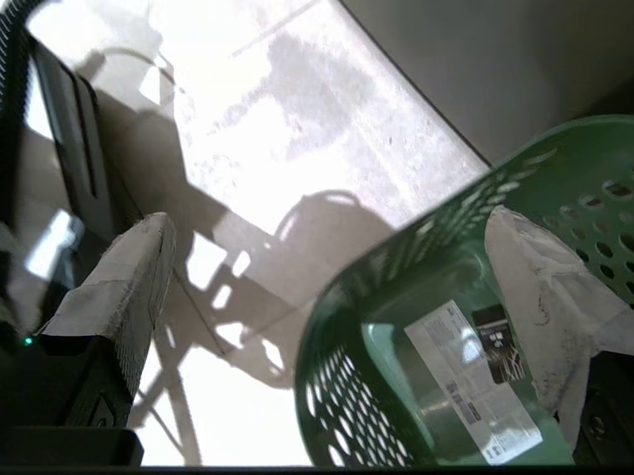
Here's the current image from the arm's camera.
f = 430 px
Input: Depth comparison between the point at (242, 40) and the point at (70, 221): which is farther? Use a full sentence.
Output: Of the point at (242, 40) and the point at (70, 221), the camera is farther from the point at (242, 40).
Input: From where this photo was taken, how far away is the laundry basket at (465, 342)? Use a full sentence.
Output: The camera is separated from the laundry basket at (465, 342) by 54.6 cm.
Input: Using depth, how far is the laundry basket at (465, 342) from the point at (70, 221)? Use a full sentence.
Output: The laundry basket at (465, 342) and the point at (70, 221) are 46.6 cm apart.
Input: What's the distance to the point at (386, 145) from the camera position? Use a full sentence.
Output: Relative to the camera, the point at (386, 145) sits at a depth of 58.7 cm.
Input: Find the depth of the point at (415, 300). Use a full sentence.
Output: The camera sees the point at (415, 300) at a depth of 55.8 cm.
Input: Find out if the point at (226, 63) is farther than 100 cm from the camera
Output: No.
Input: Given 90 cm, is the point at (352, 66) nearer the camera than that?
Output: Yes.
